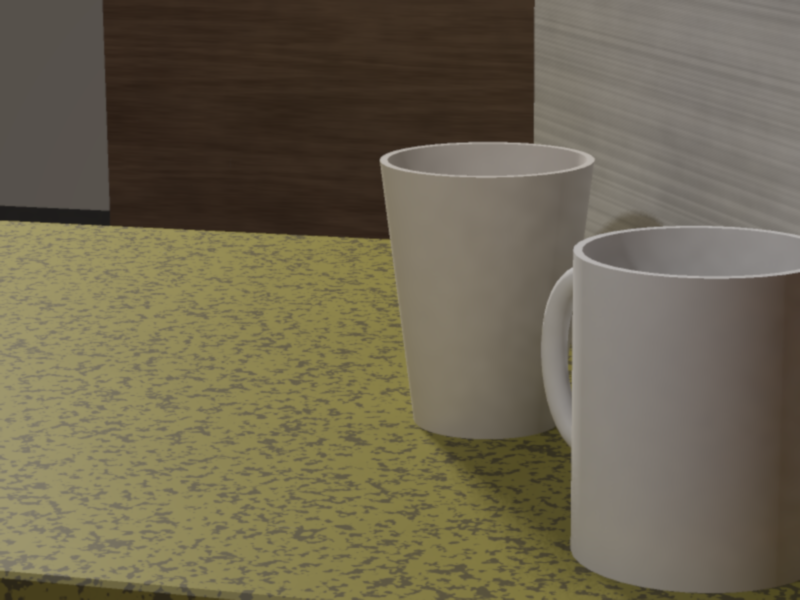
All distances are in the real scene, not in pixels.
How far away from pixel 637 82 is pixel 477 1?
1.882 feet

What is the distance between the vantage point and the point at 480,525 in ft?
2.848

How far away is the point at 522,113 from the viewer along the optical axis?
1.610m

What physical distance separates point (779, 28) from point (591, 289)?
0.570 feet

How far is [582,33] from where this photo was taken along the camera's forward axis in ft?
3.591

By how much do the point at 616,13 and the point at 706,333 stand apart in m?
0.314

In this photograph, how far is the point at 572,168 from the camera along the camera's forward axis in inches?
37.81

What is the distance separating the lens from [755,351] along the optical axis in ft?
2.554

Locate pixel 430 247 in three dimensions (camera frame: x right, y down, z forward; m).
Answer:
(0.012, -0.021, 0.959)

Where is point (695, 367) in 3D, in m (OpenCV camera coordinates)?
(0.098, 0.022, 0.779)

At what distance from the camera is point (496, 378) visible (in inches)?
38.20

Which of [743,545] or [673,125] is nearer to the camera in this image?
[743,545]

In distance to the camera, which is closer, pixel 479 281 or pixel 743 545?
pixel 743 545

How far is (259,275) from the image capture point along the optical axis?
129.9 cm

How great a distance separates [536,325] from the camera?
96.8 cm

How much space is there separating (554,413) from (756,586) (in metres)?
0.119

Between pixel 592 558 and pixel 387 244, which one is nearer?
pixel 592 558
